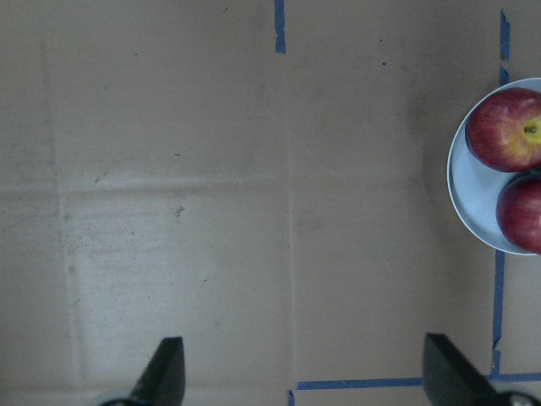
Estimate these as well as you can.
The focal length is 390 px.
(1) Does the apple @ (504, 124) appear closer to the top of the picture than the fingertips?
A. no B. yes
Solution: B
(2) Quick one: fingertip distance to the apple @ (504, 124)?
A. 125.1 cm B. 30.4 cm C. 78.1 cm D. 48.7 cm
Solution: B
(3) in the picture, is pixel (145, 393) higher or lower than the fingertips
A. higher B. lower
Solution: B
